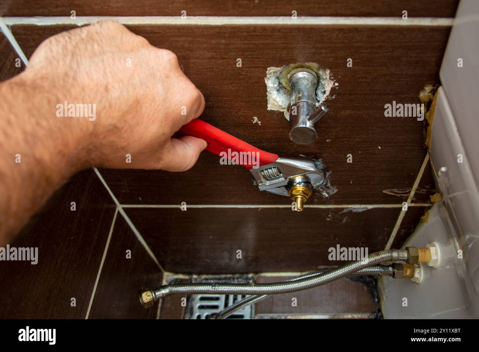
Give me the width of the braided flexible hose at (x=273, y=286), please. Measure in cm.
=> approx. 1.2 cm
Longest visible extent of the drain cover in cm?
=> approx. 9.7 cm
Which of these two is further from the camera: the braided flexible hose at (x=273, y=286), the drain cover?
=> the drain cover
